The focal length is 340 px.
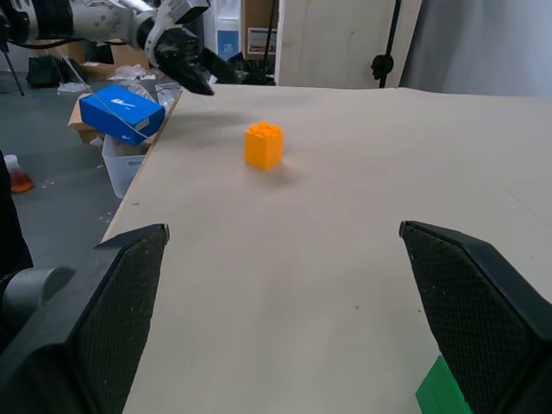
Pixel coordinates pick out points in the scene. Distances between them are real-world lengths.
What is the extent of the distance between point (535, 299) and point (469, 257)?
1.4 centimetres

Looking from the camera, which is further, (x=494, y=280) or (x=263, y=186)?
(x=263, y=186)

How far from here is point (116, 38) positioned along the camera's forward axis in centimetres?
45.0

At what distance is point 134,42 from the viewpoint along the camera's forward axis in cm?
44.7

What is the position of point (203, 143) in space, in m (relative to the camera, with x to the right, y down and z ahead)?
(-0.083, -0.076, 0.419)

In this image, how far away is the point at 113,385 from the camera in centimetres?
6.5

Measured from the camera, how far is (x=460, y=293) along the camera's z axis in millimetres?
73

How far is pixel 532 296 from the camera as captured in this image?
6.2 cm

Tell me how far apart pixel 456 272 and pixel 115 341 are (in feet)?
0.24

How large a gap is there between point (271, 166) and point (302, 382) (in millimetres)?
240

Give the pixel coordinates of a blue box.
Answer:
[121, 110]

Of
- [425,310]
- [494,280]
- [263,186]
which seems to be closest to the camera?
[494,280]

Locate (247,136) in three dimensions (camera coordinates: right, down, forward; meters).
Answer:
(-0.025, -0.073, 0.363)

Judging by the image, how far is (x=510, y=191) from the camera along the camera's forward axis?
0.35 m

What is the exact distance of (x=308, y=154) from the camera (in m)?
0.40

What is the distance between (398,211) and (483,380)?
0.26 m

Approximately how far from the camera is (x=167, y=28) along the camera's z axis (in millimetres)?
421

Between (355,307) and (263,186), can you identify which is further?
(263,186)
